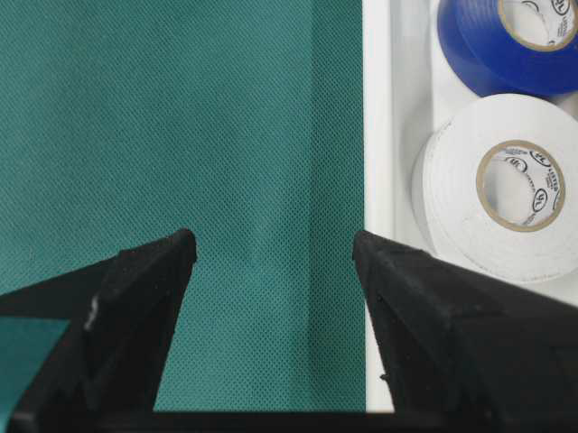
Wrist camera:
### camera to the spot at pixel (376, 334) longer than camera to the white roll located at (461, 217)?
No

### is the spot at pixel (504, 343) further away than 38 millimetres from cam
Yes

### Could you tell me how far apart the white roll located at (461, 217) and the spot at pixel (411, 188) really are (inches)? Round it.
~1 inch

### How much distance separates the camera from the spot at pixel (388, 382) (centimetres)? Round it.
~13 centimetres

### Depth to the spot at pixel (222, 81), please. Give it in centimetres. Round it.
~24 centimetres

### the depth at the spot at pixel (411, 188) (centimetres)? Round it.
~24 centimetres

